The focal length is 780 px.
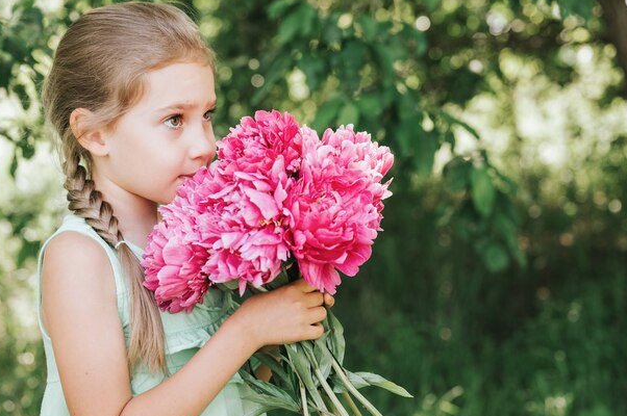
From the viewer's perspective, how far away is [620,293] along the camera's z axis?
3942mm

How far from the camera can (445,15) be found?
3935 millimetres

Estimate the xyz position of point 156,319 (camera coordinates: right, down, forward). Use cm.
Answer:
(-30, 22, 151)

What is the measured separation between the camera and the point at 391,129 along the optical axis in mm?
2495

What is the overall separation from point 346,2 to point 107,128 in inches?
64.8

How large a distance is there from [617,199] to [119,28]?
3873 millimetres

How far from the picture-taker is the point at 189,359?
1639mm

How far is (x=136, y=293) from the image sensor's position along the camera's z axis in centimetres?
149

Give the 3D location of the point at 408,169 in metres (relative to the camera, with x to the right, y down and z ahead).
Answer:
(0.35, -0.15, 2.90)

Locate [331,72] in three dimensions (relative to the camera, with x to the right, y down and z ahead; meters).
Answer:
(0.06, -0.43, 2.44)

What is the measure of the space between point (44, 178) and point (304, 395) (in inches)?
145

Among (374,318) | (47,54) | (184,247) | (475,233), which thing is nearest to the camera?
(184,247)

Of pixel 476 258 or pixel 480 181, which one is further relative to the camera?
pixel 476 258

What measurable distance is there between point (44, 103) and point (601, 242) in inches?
145

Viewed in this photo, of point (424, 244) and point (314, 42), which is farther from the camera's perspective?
point (424, 244)

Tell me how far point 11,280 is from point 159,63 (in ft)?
10.3

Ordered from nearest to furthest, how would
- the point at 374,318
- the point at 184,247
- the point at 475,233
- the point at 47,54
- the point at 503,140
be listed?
the point at 184,247, the point at 47,54, the point at 475,233, the point at 374,318, the point at 503,140

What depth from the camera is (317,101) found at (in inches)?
162

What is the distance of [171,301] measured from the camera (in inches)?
58.1

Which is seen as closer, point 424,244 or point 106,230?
point 106,230

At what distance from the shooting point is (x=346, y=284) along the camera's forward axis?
431cm

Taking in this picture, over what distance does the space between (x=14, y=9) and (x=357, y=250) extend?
1566 millimetres

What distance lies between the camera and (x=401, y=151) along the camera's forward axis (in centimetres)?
243
